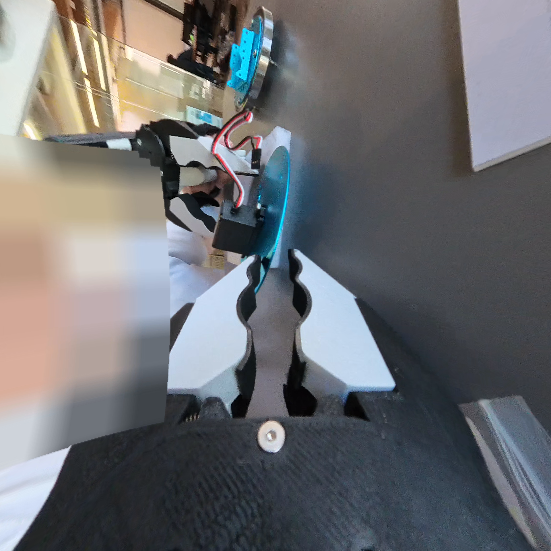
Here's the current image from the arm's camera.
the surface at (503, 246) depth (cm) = 7.2
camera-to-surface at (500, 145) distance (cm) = 7.4
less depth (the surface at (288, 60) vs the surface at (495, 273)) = surface at (495, 273)
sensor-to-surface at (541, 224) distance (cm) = 6.5
